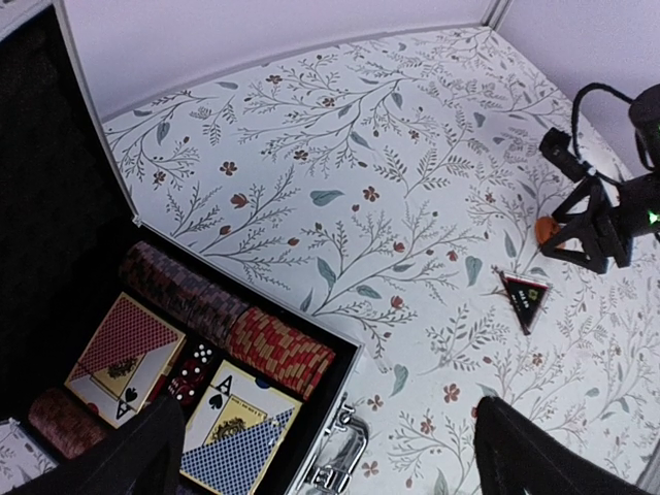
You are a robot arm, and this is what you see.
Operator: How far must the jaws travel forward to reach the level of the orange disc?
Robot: 27.2 centimeters
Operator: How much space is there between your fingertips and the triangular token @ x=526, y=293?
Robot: 30.1 centimeters
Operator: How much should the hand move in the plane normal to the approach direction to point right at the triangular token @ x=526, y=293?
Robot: Right: 20.1 centimeters and down: 9.5 centimeters
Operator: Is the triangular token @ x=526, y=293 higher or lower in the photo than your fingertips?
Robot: Higher
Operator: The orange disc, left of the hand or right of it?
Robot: Right
